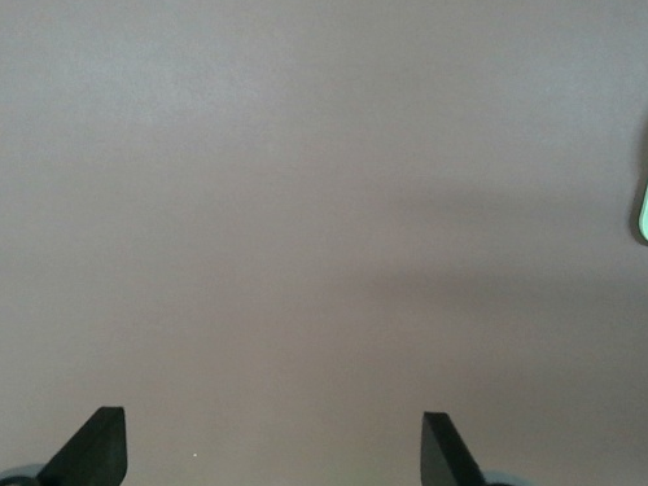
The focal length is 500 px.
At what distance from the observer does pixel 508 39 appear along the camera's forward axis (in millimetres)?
571

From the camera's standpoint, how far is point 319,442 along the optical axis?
677 mm

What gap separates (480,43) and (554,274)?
0.290 metres

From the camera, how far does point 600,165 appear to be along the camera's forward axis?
1.971 ft

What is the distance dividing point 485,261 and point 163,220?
0.399 m

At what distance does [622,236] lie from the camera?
61.9 cm

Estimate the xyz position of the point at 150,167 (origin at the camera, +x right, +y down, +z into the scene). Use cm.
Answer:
(-20.9, -9.1, 59.9)

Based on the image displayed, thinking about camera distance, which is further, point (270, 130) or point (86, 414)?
point (86, 414)

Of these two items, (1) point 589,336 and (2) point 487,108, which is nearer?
(2) point 487,108

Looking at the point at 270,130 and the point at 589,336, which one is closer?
the point at 270,130

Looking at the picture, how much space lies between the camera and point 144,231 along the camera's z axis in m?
0.615

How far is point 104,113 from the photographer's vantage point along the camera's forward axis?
585mm

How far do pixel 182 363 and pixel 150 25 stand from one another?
416 mm

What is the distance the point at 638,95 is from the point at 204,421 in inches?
26.36

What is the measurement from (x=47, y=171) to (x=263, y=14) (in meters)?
0.320

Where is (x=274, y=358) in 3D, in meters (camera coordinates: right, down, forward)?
(-0.065, 0.150, 0.651)

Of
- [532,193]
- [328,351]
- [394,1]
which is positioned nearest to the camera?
[394,1]

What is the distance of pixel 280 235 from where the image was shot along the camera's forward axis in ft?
2.023

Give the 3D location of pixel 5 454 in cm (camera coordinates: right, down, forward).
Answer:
(-44.8, 29.7, 68.1)

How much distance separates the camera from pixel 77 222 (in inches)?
24.11

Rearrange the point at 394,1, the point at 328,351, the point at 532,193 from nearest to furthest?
the point at 394,1
the point at 532,193
the point at 328,351

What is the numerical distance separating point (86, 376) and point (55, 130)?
0.321m

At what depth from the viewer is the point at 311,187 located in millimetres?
605
